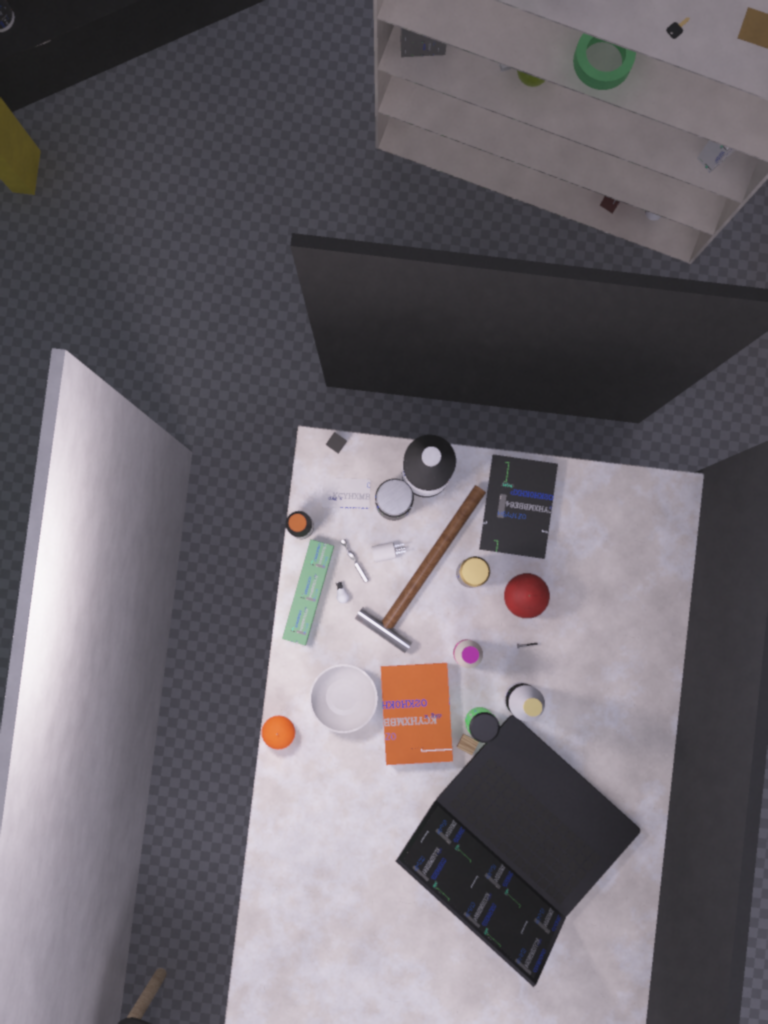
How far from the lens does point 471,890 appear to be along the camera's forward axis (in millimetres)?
2532

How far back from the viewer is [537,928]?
2.56 meters

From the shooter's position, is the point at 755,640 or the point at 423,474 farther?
the point at 423,474

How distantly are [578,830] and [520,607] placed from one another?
41.4 centimetres

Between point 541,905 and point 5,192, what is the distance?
219.0 cm

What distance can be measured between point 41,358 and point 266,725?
142.3cm

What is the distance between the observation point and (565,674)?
2668 millimetres

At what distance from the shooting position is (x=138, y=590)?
10.091ft

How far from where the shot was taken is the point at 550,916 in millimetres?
2606

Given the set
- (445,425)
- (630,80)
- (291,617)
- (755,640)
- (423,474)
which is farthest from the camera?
(445,425)

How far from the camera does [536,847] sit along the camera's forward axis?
2.64 m

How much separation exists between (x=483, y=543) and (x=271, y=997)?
89.1 centimetres

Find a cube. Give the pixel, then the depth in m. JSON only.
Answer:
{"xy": [336, 442], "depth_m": 2.667}

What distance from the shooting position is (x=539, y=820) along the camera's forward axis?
263.9 cm

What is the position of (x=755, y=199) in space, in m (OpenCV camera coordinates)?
(0.920, -0.774, 3.670)

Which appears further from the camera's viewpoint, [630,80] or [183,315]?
[183,315]

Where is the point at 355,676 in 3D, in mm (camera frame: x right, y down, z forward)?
(-51, 294, 2653)

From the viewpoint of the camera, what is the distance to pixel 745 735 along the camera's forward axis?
7.130ft
